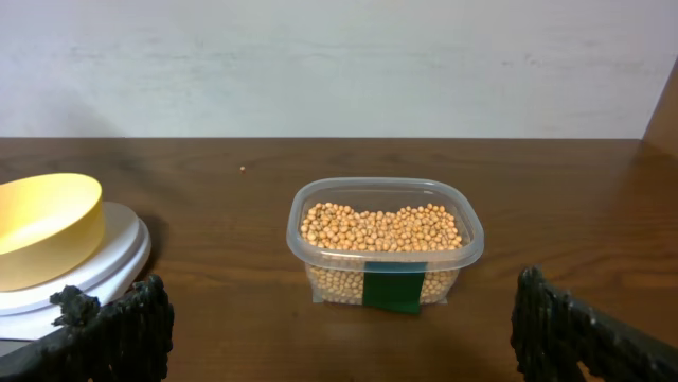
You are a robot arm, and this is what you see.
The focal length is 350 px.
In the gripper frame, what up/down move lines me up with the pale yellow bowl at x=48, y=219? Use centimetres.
down by 8.9
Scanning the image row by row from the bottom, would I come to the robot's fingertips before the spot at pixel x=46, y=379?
no
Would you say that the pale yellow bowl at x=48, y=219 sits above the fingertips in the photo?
yes
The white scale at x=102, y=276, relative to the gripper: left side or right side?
left
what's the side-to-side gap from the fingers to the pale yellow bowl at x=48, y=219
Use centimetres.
left by 27.5
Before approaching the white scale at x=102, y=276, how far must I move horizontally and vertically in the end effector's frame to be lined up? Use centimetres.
left by 19.2, down by 11.0
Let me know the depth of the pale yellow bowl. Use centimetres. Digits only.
32.4
